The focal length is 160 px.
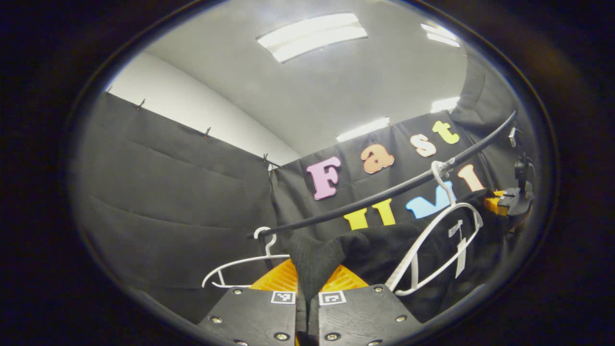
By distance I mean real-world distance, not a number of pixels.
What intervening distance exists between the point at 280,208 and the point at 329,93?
1.963 meters

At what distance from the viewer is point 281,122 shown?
7.971 feet

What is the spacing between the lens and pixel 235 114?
170.3cm

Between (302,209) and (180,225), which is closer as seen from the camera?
(180,225)

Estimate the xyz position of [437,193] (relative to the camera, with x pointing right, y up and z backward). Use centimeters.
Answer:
(85.5, -14.2, -72.5)

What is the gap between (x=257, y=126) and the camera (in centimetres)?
206.1

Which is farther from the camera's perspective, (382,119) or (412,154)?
(382,119)

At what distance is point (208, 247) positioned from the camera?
0.557 meters

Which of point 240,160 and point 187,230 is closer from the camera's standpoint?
point 187,230

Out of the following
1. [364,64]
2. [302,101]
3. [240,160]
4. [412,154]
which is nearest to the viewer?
[412,154]

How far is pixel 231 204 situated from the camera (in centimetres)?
86.6

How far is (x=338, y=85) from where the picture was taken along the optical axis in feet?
6.160

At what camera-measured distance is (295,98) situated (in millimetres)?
2007

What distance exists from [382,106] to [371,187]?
2.071 m

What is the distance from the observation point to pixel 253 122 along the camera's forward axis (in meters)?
2.007

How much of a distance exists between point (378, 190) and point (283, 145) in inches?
76.64

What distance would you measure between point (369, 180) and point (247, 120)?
5.796 ft

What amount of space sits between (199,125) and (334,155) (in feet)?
4.110

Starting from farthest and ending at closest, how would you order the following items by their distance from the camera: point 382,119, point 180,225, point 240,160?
point 382,119 > point 240,160 > point 180,225

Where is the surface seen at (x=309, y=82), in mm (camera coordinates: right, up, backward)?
(30, 1449, -1786)

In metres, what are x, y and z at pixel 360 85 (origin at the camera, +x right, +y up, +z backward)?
(0.802, 1.525, -1.859)

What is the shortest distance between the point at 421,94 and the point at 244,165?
9.730ft

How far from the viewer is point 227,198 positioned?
86.3 centimetres
